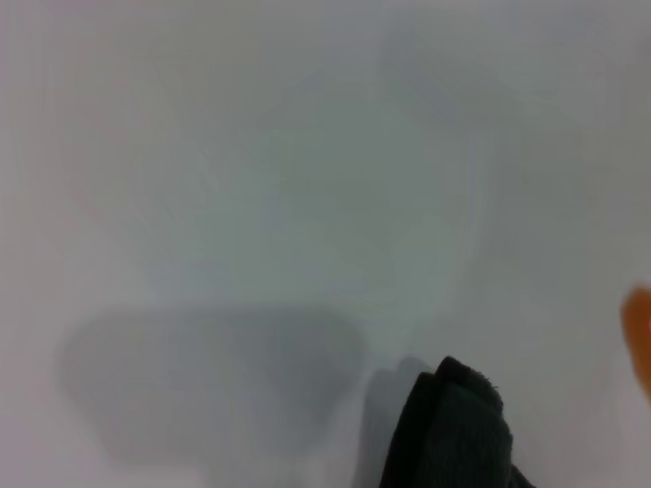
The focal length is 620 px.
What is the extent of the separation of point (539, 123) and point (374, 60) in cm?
7.7

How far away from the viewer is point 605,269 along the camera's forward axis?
0.250 meters

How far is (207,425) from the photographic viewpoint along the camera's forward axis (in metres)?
0.217

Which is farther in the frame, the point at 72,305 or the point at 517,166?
the point at 517,166

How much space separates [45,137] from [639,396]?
25.1cm

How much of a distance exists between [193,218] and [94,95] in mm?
71

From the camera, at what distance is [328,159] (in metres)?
0.259

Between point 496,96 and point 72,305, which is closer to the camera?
point 72,305

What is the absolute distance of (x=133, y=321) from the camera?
229mm

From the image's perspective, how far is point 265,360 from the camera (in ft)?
0.744

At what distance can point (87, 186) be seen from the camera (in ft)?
0.810

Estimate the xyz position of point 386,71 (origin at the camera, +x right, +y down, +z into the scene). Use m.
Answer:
(0.027, -0.077, 0.277)

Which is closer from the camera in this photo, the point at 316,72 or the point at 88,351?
the point at 88,351

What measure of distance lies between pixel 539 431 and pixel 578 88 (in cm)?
15.2

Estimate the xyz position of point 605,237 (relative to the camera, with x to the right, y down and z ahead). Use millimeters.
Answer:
(114, -2, 255)

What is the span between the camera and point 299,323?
233mm

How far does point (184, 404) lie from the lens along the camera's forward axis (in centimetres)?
21.9

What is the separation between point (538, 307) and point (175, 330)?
5.44 inches

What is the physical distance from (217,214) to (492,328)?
116 mm

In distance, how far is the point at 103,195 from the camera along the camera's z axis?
0.246 metres

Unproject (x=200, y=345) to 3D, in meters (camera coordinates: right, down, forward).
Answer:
(-0.046, 0.037, 0.227)
